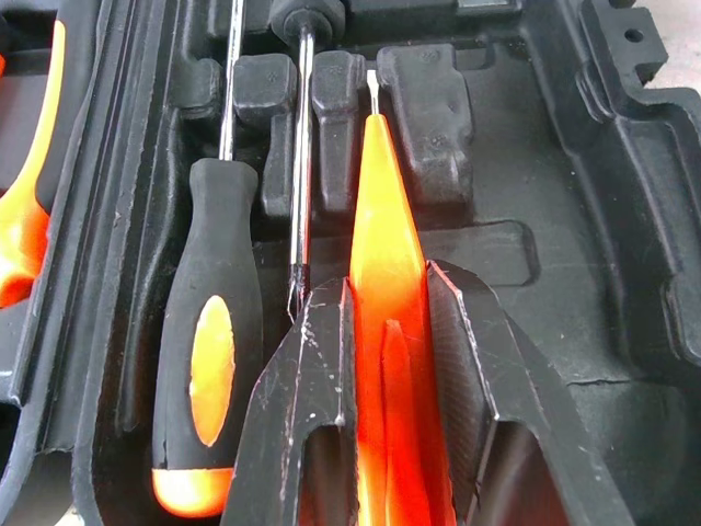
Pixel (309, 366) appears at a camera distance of 6.5 cm.
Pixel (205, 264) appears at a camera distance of 9.7 cm.
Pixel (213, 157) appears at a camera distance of 12.2 cm.
